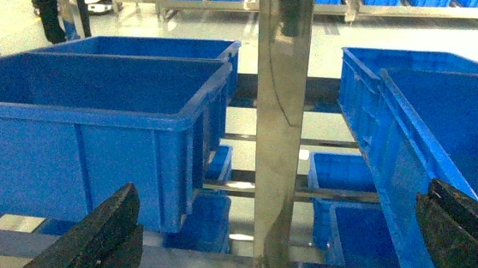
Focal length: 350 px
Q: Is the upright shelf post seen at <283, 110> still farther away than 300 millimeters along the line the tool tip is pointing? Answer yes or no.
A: no
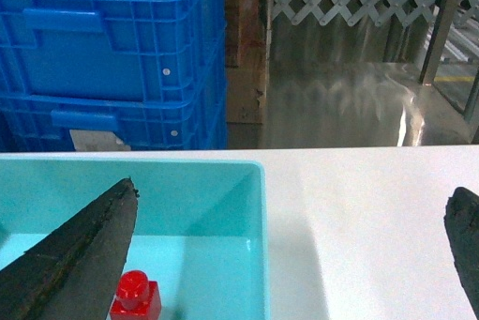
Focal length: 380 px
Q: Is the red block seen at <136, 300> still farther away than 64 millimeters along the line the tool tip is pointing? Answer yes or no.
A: yes
